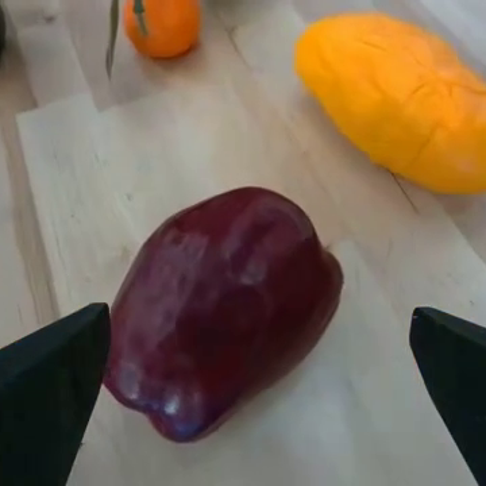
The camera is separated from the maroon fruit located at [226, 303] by 13 cm.
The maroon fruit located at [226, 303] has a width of 8 cm.
